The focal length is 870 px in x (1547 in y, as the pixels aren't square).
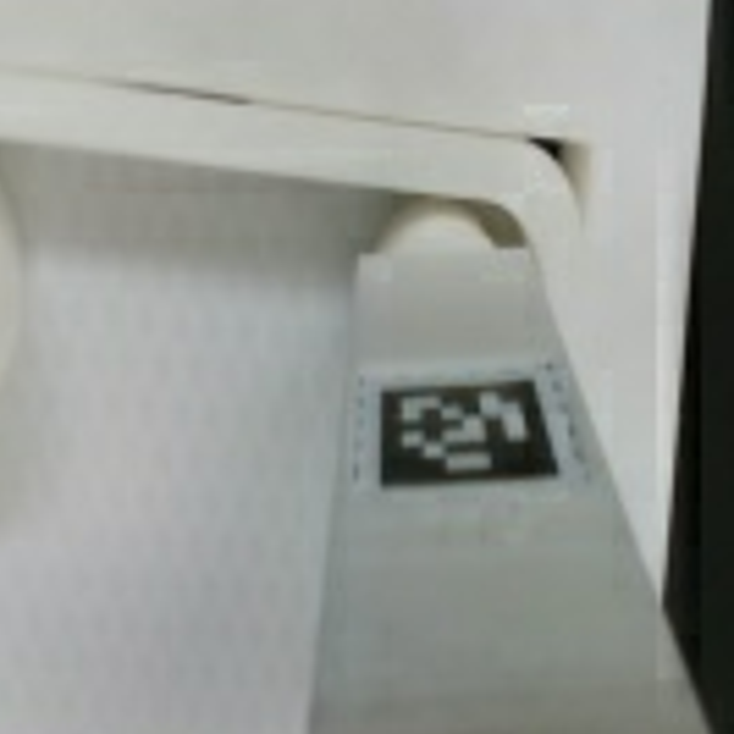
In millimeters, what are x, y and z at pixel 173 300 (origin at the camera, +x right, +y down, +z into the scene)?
(-41, -8, 192)

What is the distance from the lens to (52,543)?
198 mm

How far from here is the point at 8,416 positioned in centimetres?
19.4

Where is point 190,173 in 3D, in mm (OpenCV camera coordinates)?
(-37, -23, 189)

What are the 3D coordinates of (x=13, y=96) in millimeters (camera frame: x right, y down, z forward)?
(-62, -27, 164)

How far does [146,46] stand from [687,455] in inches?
4.96

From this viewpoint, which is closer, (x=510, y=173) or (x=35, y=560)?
(x=510, y=173)

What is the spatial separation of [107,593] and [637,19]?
0.433 ft

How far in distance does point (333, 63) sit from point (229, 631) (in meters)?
0.080

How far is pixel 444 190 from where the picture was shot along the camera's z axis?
0.165 m

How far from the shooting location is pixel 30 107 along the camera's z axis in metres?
0.164

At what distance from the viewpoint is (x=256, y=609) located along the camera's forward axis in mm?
201

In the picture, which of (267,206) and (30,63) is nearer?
(30,63)

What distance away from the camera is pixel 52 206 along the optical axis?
188 millimetres

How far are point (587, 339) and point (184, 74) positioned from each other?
0.080 metres

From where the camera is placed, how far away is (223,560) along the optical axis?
0.199 metres

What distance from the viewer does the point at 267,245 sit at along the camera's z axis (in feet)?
0.626

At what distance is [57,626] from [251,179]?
71 mm

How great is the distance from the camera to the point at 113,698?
0.665 ft

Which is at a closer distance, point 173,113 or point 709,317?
point 173,113

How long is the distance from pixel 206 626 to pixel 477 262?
0.081 m
